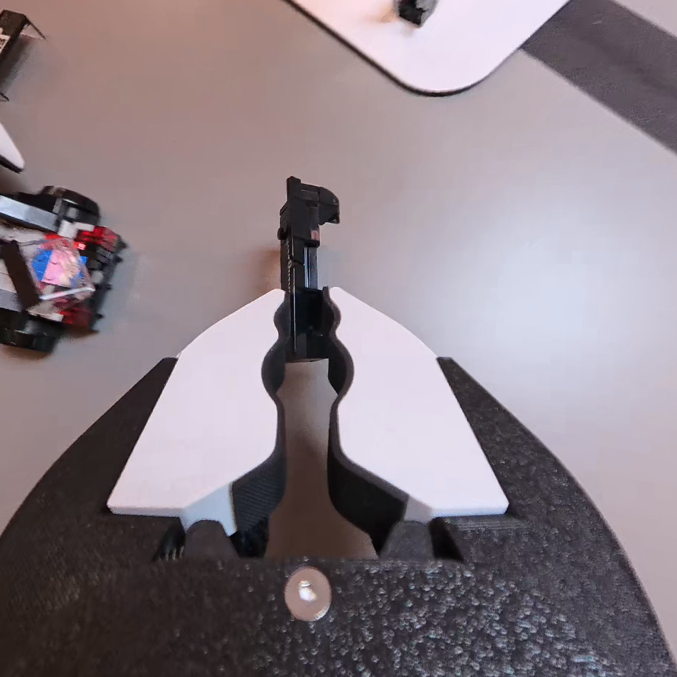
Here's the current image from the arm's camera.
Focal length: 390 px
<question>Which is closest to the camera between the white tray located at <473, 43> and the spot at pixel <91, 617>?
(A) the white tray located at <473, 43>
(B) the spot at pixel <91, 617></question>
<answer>(B) the spot at pixel <91, 617></answer>
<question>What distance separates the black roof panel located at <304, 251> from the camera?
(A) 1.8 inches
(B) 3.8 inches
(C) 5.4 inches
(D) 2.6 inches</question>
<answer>(C) 5.4 inches</answer>
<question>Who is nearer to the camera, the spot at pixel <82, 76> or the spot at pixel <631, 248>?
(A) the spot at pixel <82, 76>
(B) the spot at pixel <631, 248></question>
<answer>(B) the spot at pixel <631, 248></answer>
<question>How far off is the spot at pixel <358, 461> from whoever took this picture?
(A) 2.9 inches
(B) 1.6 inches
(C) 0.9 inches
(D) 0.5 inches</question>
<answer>(A) 2.9 inches</answer>
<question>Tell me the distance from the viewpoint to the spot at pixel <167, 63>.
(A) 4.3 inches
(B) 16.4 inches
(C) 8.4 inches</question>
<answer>(C) 8.4 inches</answer>
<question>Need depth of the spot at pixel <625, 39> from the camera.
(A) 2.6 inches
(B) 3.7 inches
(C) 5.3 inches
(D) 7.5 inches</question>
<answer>(D) 7.5 inches</answer>
